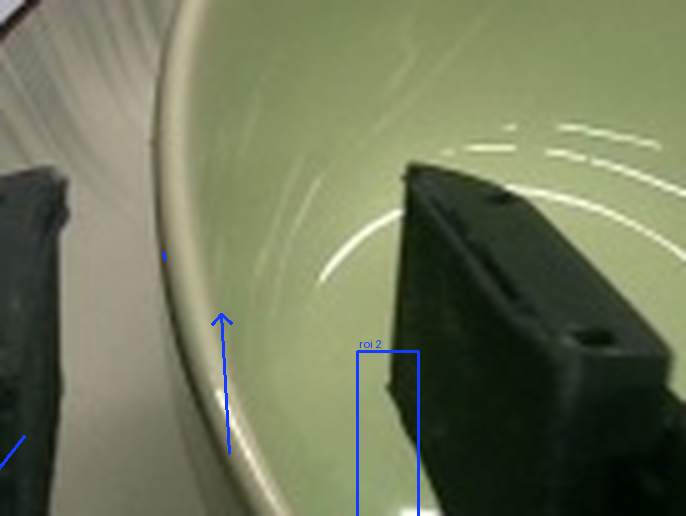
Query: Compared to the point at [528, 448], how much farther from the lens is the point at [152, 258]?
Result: 7.5 centimeters, approximately.
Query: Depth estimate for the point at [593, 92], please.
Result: The point at [593, 92] sits about 15.4 centimeters away.
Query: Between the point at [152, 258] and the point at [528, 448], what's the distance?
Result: The distance is about 8.5 centimeters.
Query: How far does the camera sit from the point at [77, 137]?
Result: Depth: 14.4 centimeters.
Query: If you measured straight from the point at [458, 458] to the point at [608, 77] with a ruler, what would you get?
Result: They're about 8.1 centimeters apart.
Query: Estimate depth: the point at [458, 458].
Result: 8.8 centimeters, roughly.
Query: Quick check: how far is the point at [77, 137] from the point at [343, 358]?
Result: 4.6 centimeters
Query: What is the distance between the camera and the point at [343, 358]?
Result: Maybe 14.8 centimeters.
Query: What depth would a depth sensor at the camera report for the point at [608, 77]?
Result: About 15.3 centimeters.
